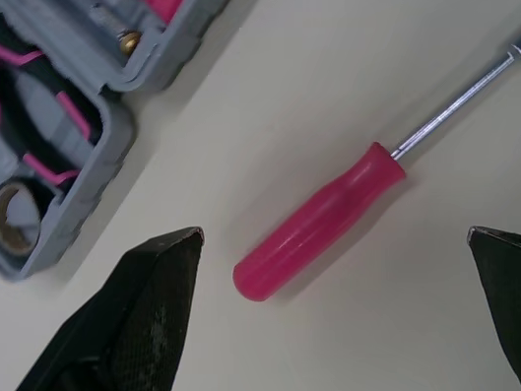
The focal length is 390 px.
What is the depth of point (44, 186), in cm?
21.1
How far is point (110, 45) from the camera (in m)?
0.182
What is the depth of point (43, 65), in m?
0.193
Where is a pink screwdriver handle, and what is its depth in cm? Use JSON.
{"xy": [332, 211], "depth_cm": 15.6}
